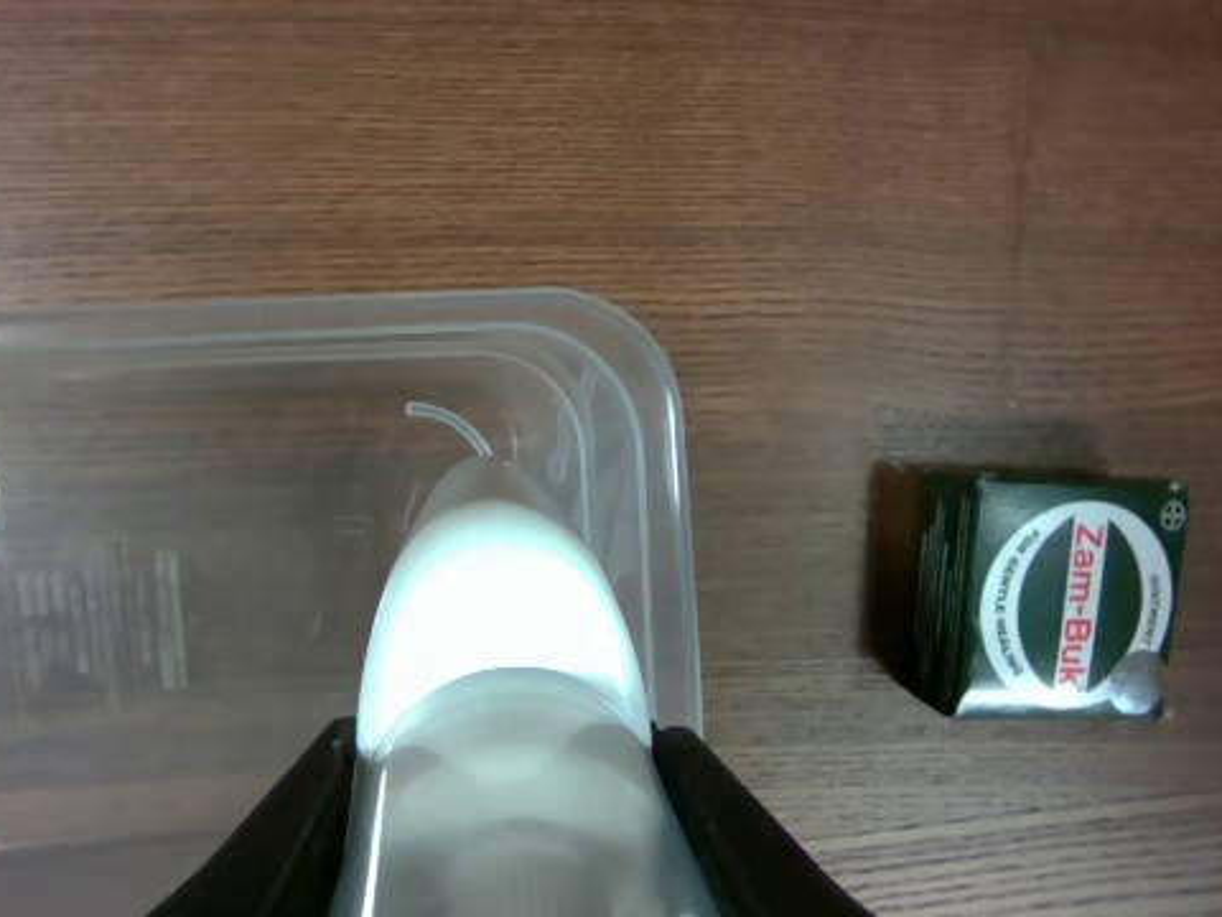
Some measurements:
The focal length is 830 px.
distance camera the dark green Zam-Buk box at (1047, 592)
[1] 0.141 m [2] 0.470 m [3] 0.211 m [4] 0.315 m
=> [3] 0.211 m
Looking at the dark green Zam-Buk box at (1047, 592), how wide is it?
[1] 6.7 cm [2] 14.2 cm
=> [1] 6.7 cm
